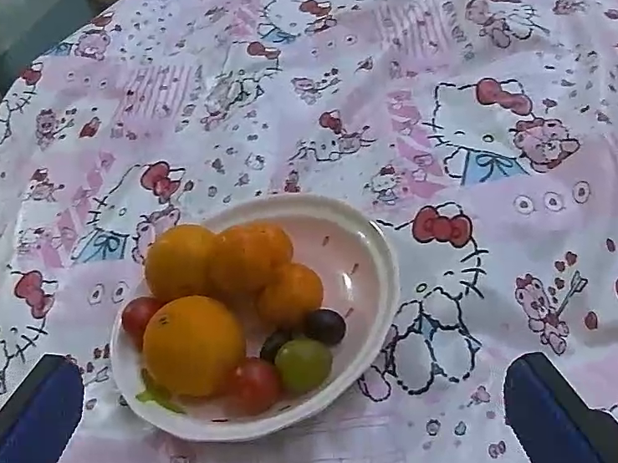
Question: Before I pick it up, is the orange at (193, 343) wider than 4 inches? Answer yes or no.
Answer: no

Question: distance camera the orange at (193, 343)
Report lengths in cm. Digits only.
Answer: 28.5

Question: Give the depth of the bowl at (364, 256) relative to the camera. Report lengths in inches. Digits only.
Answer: 13.2

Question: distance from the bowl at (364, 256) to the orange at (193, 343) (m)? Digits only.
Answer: 0.123

